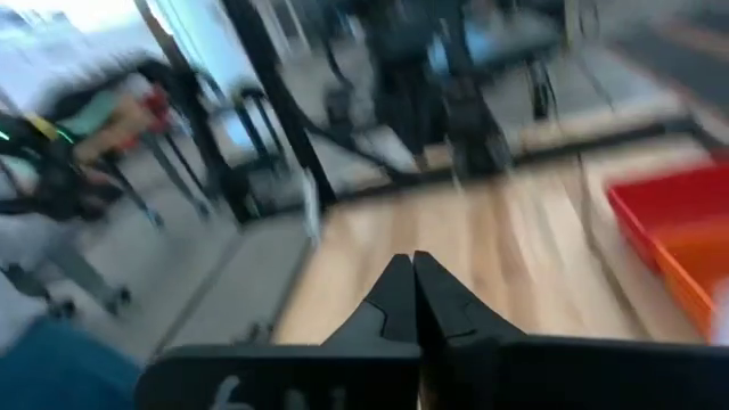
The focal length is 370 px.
**Tell me which of the point at (x=588, y=229) and the point at (x=418, y=99) sits nearer to the lens.**
The point at (x=418, y=99) is in front.

**Which is the more faraway one, the point at (x=379, y=44) or the point at (x=384, y=337)?**
It would be the point at (x=379, y=44).

**How far off is the point at (x=182, y=303) from whoever took this picture? Measure in millimetres.**
Somewhere near 2458 mm.

**How far does the camera sit from the point at (x=276, y=87)? Measure in millimetres.**
Around 781 mm.

**How far back from the lens is the point at (x=621, y=318)? Measure in millimetres.**
About 434 mm from the camera.

